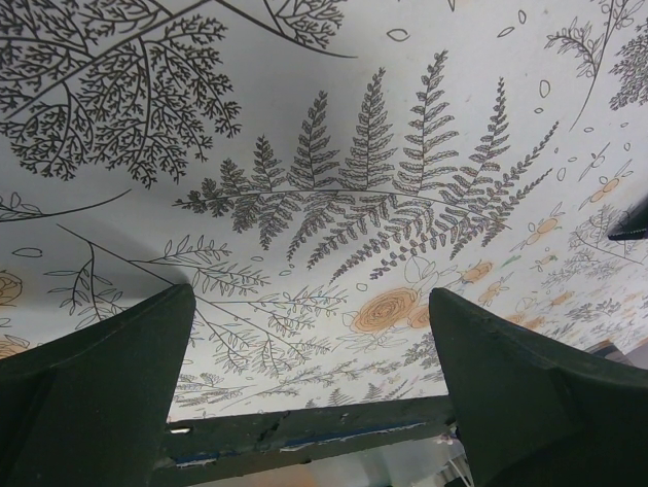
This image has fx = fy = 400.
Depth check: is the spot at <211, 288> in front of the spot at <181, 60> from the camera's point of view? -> No.
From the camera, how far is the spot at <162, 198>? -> Around 117 mm.
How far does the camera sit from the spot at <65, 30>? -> Around 80 mm.
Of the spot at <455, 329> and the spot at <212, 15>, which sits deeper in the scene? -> The spot at <455, 329>.
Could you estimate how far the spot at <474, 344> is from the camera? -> Around 109 mm.
